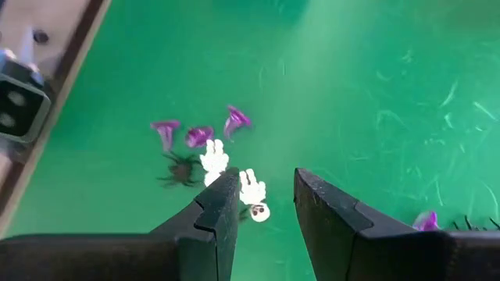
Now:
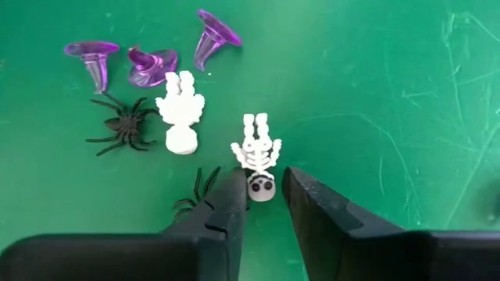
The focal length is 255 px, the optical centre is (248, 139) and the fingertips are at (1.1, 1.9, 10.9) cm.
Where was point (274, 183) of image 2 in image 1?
[267, 207]
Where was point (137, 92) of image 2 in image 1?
[189, 151]
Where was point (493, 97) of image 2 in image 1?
[404, 162]
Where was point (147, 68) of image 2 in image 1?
[195, 136]
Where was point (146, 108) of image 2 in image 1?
[193, 161]
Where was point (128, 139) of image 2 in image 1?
[181, 179]
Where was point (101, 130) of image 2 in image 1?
[166, 173]
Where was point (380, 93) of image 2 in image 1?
[336, 157]
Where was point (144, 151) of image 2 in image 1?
[190, 186]
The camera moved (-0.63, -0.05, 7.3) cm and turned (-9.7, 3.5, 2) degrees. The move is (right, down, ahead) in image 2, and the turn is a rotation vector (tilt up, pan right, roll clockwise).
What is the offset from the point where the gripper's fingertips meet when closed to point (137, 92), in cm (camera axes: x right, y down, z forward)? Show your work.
Match in image 1: (189, 151)
Lens distortion: small
Corrected for the turn = (189, 151) rotated by (9.7, -3.5, -2) degrees = (172, 110)
Disparity in x = 172 − 137 = 35 px
Pixels from centre = 172 − 248 = -76 px
Depth = (focal length × move right − pixels from centre × move ahead) / disparity = (255 × (-0.63) − (-76) × 7.3) / 35 = (-160.65 − (-554.8)) / 35 = 394.15 / 35 = 11.3 cm
Right of the camera = (x − centre x) × depth / focal length = (137 − 248) × 11.3 / 255 = -4.9 cm
Down from the camera = (y − centre y) × depth / focal length = (92 − 139) × 11.3 / 255 = -2.1 cm
Offset = (right, down, depth) − fingertips = (-4.9, -2.1, 11.3) − (1.1, 1.9, 10.9) = (-6.0, -4.0, 0.4) cm
Between the fingers? no
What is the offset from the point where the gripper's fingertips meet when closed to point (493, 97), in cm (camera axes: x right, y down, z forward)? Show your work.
Match in image 1: (404, 162)
Lens distortion: small
Corrected for the turn = (404, 162) rotated by (9.7, -3.5, -2) degrees = (383, 114)
Disparity in x = 383 − 493 = -110 px
Pixels from centre = 383 − 248 = 135 px
Depth = (focal length × move right − pixels from centre × move ahead) / disparity = (255 × (-0.63) − 135 × 7.3) / (-110) = (-160.65 − 985.5) / (-110) = -1146.15 / (-110) = 10.4 cm
Right of the camera = (x − centre x) × depth / focal length = (493 − 248) × 10.4 / 255 = 10.0 cm
Down from the camera = (y − centre y) × depth / focal length = (97 − 139) × 10.4 / 255 = -1.7 cm
Offset = (right, down, depth) − fingertips = (10.0, -1.7, 10.4) − (1.1, 1.9, 10.9) = (8.9, -3.6, -0.5) cm
Between the fingers? no
